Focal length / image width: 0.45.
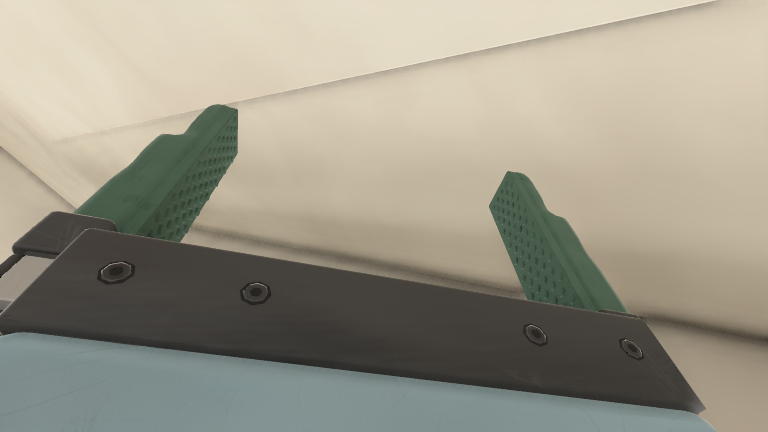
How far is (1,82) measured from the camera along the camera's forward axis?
3.347 ft

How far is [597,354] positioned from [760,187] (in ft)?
1.133

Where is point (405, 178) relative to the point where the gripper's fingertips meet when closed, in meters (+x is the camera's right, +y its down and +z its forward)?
(0.033, -0.028, 0.337)

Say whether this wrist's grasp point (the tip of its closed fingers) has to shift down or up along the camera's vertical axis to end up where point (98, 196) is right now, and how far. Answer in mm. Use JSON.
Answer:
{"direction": "down", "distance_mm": 18}

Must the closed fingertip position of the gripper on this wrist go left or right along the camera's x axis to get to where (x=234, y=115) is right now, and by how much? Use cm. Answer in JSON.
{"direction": "left", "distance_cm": 5.2}

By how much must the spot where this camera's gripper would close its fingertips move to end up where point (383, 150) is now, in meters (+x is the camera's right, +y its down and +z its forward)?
(0.003, -0.063, 0.319)

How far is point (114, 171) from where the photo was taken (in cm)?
114.2

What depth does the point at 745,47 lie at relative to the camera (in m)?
0.234

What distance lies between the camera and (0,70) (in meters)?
0.951

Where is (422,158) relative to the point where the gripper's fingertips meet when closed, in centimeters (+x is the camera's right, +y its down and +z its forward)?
(5.1, -4.9, 29.5)

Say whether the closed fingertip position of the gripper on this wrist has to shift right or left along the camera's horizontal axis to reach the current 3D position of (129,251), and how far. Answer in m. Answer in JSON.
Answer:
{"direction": "left", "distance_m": 0.038}

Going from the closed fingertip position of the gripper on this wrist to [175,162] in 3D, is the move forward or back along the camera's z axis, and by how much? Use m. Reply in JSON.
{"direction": "back", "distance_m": 0.051}

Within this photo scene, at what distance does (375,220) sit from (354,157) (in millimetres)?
131

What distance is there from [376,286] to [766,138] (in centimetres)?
35.0

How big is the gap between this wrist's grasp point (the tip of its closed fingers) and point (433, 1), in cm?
21.8

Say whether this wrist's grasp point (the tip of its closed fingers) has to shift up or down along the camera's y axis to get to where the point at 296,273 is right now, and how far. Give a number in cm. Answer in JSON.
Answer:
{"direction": "down", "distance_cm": 3.3}

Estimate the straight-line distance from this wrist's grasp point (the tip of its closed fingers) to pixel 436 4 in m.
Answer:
0.217

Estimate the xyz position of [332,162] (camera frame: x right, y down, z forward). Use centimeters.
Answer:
(-7.8, -8.1, 54.3)

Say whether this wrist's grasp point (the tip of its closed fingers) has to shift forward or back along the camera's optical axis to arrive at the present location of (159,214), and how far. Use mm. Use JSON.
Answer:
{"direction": "back", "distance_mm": 65}

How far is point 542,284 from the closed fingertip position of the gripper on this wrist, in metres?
0.079
